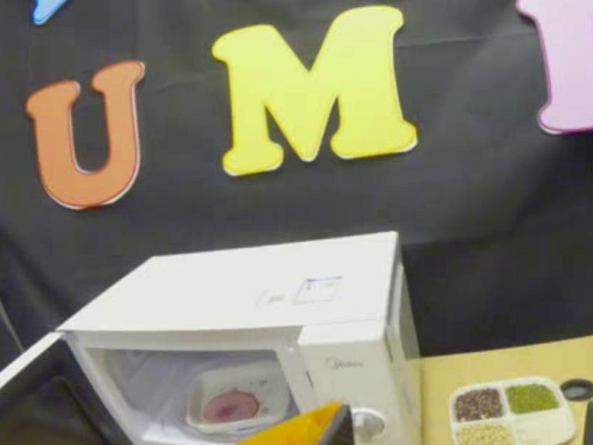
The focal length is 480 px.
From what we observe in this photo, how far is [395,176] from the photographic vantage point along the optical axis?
2.545 ft

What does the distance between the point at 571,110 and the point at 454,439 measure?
617 millimetres

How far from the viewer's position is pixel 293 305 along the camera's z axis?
47.5cm

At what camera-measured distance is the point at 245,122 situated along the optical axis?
83.1 centimetres

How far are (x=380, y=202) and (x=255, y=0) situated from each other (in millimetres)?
491

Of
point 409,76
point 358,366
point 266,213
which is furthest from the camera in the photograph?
point 266,213

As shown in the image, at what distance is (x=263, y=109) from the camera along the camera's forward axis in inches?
32.37

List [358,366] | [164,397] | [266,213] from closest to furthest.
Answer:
[358,366] → [164,397] → [266,213]

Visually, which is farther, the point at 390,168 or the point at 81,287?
the point at 81,287

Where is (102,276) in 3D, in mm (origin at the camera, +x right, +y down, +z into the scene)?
(-420, 119, 913)

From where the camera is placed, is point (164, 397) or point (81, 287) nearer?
point (164, 397)

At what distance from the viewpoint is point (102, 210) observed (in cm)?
89.1

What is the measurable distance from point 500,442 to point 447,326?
357mm

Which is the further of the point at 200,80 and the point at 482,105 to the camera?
the point at 200,80

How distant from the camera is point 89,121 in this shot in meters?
0.853

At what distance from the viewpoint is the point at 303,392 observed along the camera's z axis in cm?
44.0

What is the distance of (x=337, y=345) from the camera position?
1.294 feet

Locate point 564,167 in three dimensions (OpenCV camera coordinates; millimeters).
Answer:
(445, -110, 679)

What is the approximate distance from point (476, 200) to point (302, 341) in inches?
18.86

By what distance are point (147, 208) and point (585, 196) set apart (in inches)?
31.87

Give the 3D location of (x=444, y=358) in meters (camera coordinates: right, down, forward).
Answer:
(0.232, 0.256, 0.701)

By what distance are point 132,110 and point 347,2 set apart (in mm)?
453

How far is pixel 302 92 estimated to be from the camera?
79.8 centimetres
